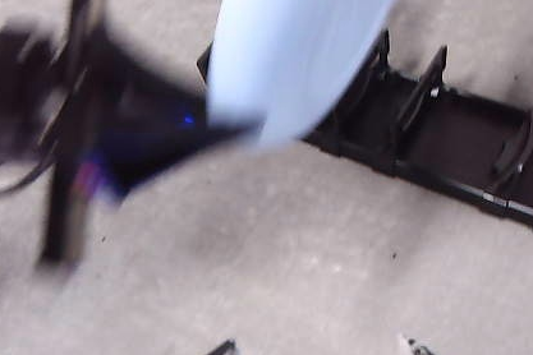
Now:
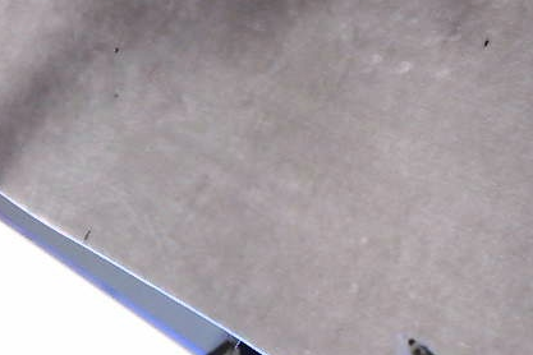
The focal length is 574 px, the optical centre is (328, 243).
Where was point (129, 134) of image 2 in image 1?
[108, 307]
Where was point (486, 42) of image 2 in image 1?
[394, 255]
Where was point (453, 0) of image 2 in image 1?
[370, 224]
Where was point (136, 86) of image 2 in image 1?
[118, 268]
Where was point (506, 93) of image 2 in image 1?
[409, 292]
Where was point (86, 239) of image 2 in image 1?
out of view
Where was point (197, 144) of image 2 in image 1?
[167, 318]
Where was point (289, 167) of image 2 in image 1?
[244, 340]
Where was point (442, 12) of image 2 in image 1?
[363, 231]
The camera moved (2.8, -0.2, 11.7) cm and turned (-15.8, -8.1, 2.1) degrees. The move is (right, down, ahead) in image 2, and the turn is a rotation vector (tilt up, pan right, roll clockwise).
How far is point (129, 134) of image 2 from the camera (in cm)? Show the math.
Same point in image 1: (108, 307)
Lens distortion: small
With the camera's turn undone = (108, 307) rotated by (15.8, 8.1, -2.1) degrees = (196, 154)
Disparity in x = 196 - 129 = 67 px
Pixels from centre = 196 - 328 = -132 px
Depth = (focal length * move right - pixels from centre * move ahead) / disparity = (574 * 2.8 - (-132) * 11.7) / 67 = (1607.2 - (-1544.4)) / 67 = 3151.6 / 67 = 47.0 cm
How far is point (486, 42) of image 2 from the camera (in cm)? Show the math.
Same point in image 1: (394, 255)
Lens distortion: small
With the camera's turn undone = (394, 255) rotated by (15.8, 8.1, -2.1) degrees = (480, 87)
Disparity in y = 87 - 42 = 45 px
Pixels from centre = 87 - 243 = -156 px
Depth = (focal length * move down - pixels from centre * move ahead) / disparity = (574 * (-0.2) - (-156) * 11.7) / 45 = (-114.8 - (-1825.2)) / 45 = 1710.4 / 45 = 38.0 cm
